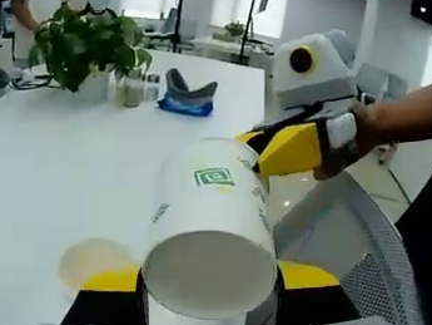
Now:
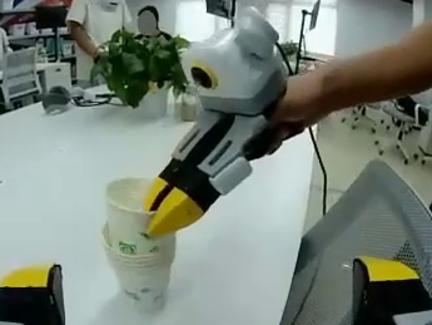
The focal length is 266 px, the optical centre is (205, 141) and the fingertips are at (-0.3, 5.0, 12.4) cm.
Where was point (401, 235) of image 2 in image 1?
[362, 247]
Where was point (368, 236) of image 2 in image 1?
[326, 247]
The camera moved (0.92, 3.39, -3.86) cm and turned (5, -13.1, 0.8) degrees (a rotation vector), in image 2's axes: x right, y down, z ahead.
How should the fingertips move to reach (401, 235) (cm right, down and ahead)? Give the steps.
Same point in image 1: (362, 247)
Lens distortion: too large to triangulate
Estimated depth: about 21.7 cm
Right of the camera: about 21.3 cm
Down from the camera: about 10.2 cm
From the fingertips = (right, down, depth) - fingertips = (21.3, 10.2, 21.7) - (-0.3, 5.0, 12.4) = (21.6, 5.2, 9.3) cm
Between the fingers? no
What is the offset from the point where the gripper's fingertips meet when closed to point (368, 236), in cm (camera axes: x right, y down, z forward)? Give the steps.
Same point in image 1: (326, 247)
Lens distortion: noticeable, but triangulation still works here
With the camera's turn undone = (326, 247) rotated by (-5, 13.1, -0.8) degrees = (420, 291)
Parallax in y = 291 - 236 = 55 px
Pixels from centre = 291 - 141 = 150 px
Depth = (focal length * move down - pixels from centre * move ahead) / parallax = (266 * 3.39 - 150 * (-3.86)) / 55 = (901.74 - (-579)) / 55 = 1480.74 / 55 = 26.9 cm
Right of the camera: about 20.3 cm
Down from the camera: about 11.8 cm
From the fingertips = (right, down, depth) - fingertips = (20.3, 11.8, 26.9) - (-0.3, 5.0, 12.4) = (20.6, 6.8, 14.5) cm
Between the fingers? no
